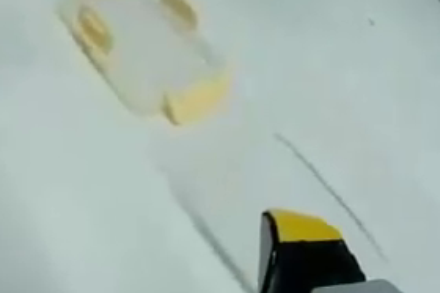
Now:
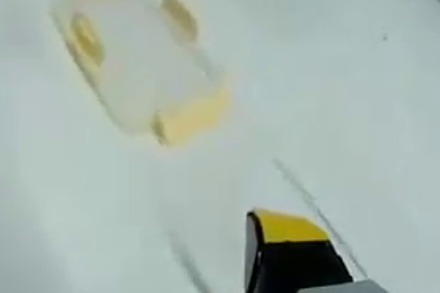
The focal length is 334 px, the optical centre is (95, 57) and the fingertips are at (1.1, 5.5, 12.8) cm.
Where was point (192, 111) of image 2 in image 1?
[197, 94]
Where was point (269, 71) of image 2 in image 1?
[266, 57]
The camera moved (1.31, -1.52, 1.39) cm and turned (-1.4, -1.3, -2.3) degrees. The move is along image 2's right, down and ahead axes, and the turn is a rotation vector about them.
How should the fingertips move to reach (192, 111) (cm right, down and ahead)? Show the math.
Match in image 1: (197, 94)
Lens distortion: small
Without the rotation = (197, 94) rotated by (1.4, 1.3, 2.3) degrees = (204, 90)
Parallax in y = 90 - 111 = -21 px
Pixels from centre = 90 - 57 = 33 px
Depth = (focal length * move down - pixels from centre * move ahead) / parallax = (334 * (-1.52) - 33 * 1.39) / (-21) = (-507.68 - 45.87) / (-21) = -553.55 / (-21) = 26.4 cm
Right of the camera ≈ 8.0 cm
Down from the camera ≈ 4.5 cm
From the fingertips = (right, down, depth) - fingertips = (8.0, 4.5, 26.4) - (1.1, 5.5, 12.8) = (6.9, -1.0, 13.6) cm
Is that point where the fingertips would close? no
